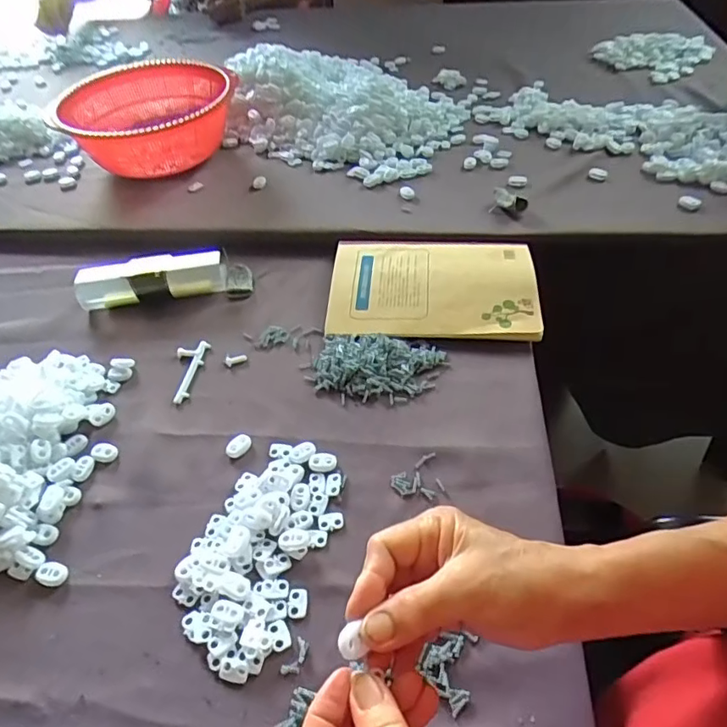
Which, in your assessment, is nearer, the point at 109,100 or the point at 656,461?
the point at 109,100

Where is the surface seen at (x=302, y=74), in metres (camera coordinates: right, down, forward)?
(-0.096, -0.459, 0.862)

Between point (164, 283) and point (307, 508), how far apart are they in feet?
1.030

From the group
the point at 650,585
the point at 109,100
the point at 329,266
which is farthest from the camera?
the point at 109,100

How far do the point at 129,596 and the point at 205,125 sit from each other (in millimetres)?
625

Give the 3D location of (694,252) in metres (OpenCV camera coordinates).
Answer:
(0.359, -0.120, 0.590)

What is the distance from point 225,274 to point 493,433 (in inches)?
13.10

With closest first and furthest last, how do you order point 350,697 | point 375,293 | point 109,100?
point 350,697 → point 375,293 → point 109,100

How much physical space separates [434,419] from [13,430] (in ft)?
1.161

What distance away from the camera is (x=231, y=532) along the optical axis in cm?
40.3

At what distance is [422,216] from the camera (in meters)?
0.655

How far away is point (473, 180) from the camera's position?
70.1 cm

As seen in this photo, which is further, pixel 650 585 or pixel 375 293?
pixel 375 293

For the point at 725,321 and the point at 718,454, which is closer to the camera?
the point at 725,321

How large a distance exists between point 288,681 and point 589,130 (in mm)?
770

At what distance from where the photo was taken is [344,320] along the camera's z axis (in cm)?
54.8

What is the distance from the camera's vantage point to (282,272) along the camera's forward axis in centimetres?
62.5

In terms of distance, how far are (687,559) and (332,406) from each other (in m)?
0.290

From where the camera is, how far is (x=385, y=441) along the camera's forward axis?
45.6cm

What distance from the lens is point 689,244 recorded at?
59.3 centimetres

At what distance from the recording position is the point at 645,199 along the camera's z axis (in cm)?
64.1

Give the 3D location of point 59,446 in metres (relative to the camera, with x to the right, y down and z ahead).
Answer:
(-0.258, 0.070, 0.462)

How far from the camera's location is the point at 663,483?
3.360ft
